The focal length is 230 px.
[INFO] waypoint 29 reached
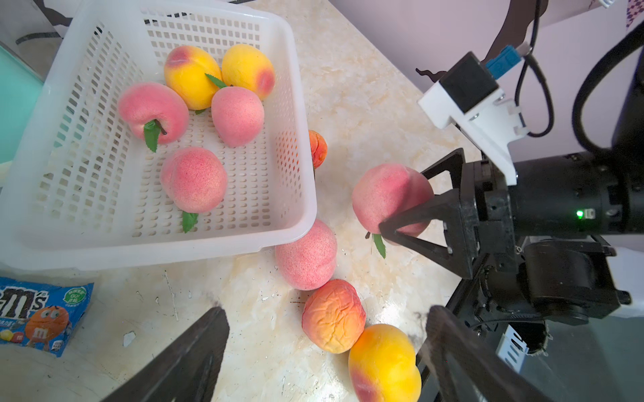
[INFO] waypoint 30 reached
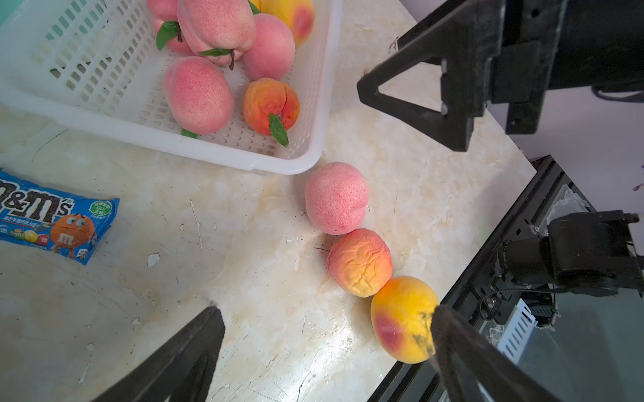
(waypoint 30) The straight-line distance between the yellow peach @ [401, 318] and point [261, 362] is 0.154 m.
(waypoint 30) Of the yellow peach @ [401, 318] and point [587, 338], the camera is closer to the yellow peach @ [401, 318].
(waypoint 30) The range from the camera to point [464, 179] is 0.424 m.
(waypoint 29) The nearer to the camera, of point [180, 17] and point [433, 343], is point [433, 343].
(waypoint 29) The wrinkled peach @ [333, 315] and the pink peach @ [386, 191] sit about 0.139 m from each other.
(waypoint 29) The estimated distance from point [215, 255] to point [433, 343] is 0.181 m.
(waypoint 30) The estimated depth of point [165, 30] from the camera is 0.267 m.
